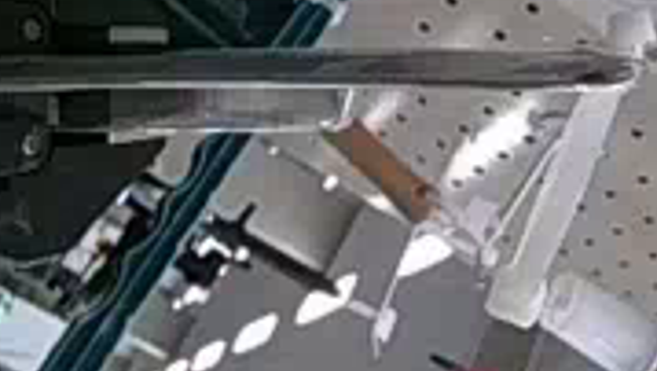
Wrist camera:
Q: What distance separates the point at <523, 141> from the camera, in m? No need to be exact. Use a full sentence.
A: From the lens, the point at <523, 141> is about 0.43 meters away.
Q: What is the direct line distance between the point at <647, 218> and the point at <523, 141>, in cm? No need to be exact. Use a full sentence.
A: A straight line from the point at <647, 218> to the point at <523, 141> would be 9 centimeters long.
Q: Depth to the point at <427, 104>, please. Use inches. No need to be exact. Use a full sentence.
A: Looking through the camera, the point at <427, 104> is about 18 inches away.
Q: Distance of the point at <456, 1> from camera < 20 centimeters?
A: nope
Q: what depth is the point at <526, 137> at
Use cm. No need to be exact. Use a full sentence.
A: Measured from the camera, the point at <526, 137> is 43 centimeters away.
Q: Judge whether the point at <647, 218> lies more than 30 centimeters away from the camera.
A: yep
